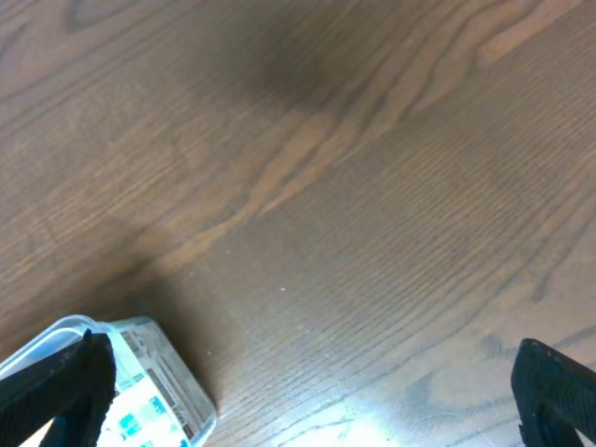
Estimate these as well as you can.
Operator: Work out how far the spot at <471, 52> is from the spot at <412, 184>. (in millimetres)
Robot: 122
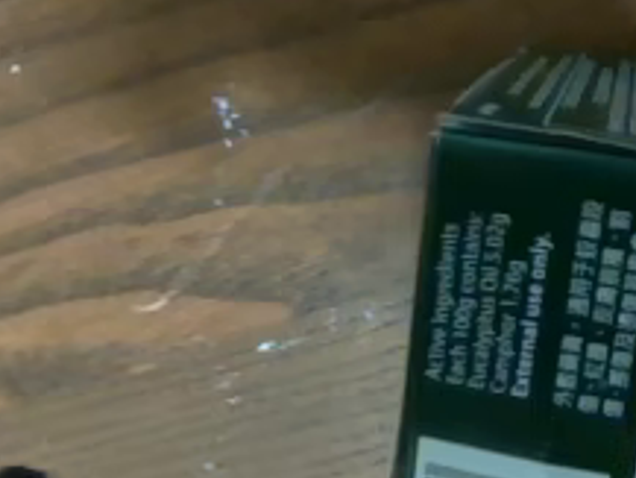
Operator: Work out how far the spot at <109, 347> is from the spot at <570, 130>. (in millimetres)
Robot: 116
